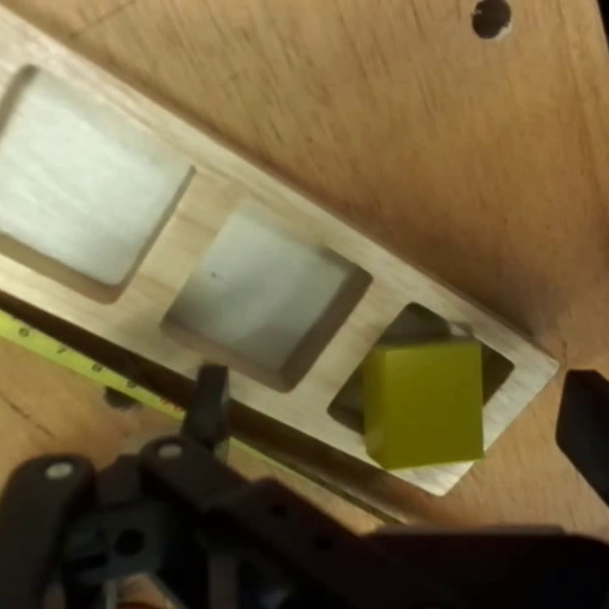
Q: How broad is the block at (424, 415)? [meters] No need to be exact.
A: 0.03
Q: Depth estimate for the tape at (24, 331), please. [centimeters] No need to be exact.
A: 15
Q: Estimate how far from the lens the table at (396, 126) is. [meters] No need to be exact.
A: 0.15
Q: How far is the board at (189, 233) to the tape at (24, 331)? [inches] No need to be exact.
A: 2
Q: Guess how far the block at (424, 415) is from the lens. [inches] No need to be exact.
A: 6
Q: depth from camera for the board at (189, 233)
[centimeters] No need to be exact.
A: 14
